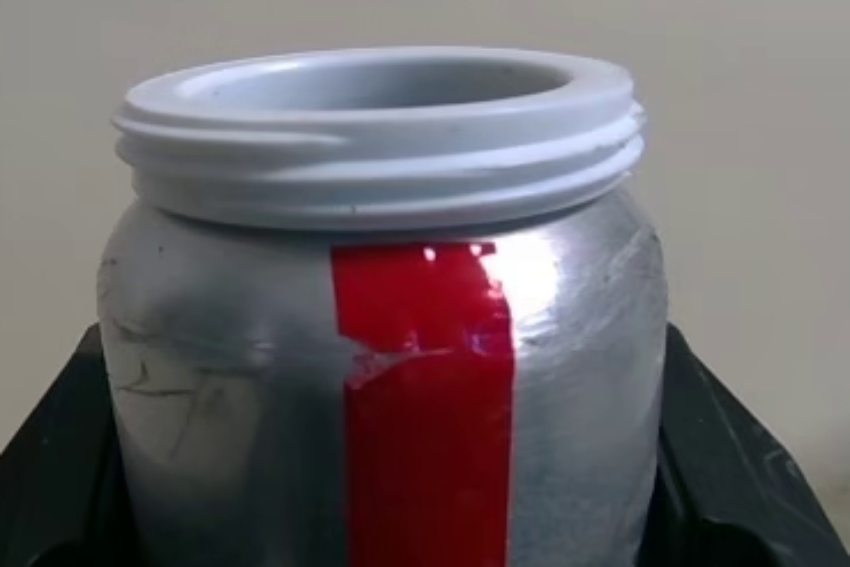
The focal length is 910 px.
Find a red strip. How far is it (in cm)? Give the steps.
Location: (427, 392)
Endpoints: (347, 466), (510, 458)
Size in the image = sqrt((510 - 347)**2 + (466 - 458)**2) = 163 px
Real size ~ 1.3 cm
Distance = focal length * real size / size in the image = 910 * 1.3 / 163 = 7.3 cm
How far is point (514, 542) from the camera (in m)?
0.074
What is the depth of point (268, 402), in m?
0.071
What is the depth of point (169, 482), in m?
0.078
